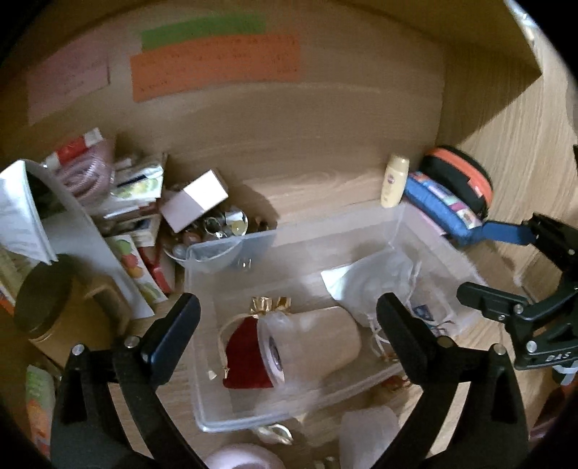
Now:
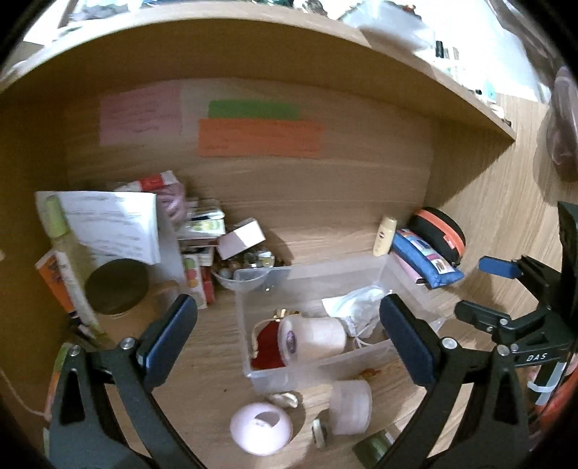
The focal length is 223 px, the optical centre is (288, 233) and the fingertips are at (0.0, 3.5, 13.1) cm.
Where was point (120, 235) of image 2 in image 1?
[16, 230]
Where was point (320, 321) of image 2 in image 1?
[316, 319]
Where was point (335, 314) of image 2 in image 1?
[340, 296]
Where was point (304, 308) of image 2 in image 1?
[298, 287]
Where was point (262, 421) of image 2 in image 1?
out of view
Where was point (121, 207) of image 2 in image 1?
[6, 192]
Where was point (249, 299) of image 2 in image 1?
[220, 283]
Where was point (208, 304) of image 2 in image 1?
[167, 295]
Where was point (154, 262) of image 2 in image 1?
[50, 260]
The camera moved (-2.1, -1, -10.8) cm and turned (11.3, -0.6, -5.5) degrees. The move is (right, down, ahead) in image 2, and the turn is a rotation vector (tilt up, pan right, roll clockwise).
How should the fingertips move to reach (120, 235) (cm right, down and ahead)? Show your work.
Match in image 1: (16, 230)
Lens distortion: too large to triangulate
Estimated depth ~ 17.0 cm
Right of the camera ~ -16.2 cm
Down from the camera ~ 0.2 cm
From the fingertips = (right, down, depth) - fingertips = (-16.2, 0.2, 17.0) - (0.0, 3.5, 13.1) = (-16.2, -3.3, 3.9) cm
Would the fingertips close on that exact spot? no
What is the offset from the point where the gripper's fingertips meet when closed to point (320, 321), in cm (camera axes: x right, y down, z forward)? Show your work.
Match in image 1: (316, 319)
Lens distortion: small
With the camera's turn undone = (316, 319) rotated by (-11.3, 0.6, 5.5) degrees = (310, 377)
Shift in y = 377 - 321 = 56 px
Pixels from centre = 377 - 233 = 144 px
Depth = (focal length * move down - pixels from centre * move ahead) / shift = (223 * (-1) - 144 * (-10.8)) / 56 = (-223 - (-1555.2)) / 56 = 1332.2 / 56 = 23.8 cm
Right of the camera ~ 3.7 cm
Down from the camera ~ 10.2 cm
From the fingertips = (right, down, depth) - fingertips = (3.7, 10.2, 23.8) - (0.0, 3.5, 13.1) = (3.7, 6.7, 10.7) cm
Would the fingertips close on that exact spot? no
